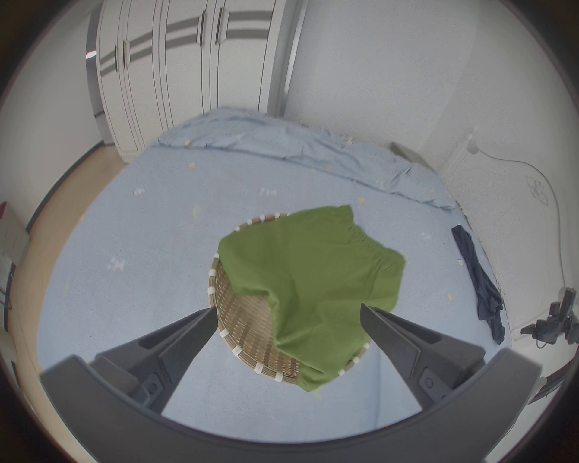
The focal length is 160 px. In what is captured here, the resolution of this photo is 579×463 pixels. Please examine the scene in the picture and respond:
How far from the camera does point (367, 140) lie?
1.354 metres

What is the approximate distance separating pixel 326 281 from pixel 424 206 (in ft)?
2.526

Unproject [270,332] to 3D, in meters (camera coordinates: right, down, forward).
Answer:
(-0.033, 0.167, 0.232)

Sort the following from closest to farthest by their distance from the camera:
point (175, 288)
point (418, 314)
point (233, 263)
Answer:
point (233, 263)
point (175, 288)
point (418, 314)

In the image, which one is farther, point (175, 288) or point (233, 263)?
point (175, 288)

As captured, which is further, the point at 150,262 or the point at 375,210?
the point at 375,210

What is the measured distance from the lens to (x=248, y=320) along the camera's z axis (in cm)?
23.3

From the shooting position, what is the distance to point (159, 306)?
0.221m

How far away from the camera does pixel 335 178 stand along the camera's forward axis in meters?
0.569

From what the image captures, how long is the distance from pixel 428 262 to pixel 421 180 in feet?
1.661

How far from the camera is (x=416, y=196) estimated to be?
2.040ft

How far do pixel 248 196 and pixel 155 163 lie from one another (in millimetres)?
438

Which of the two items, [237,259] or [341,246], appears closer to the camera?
[237,259]

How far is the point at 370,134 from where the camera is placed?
1.304 metres

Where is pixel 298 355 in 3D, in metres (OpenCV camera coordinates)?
(0.010, 0.132, 0.141)

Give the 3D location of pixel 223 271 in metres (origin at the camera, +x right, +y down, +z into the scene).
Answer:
(-0.100, 0.060, 0.221)

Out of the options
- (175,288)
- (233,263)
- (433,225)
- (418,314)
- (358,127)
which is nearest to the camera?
(233,263)

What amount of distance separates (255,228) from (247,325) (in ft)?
0.528

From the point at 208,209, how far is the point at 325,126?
1.465 meters

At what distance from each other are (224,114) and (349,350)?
1004mm

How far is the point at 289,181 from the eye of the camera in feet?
1.640

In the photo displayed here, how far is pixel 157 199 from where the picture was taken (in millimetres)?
361

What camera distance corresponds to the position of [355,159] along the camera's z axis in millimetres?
592
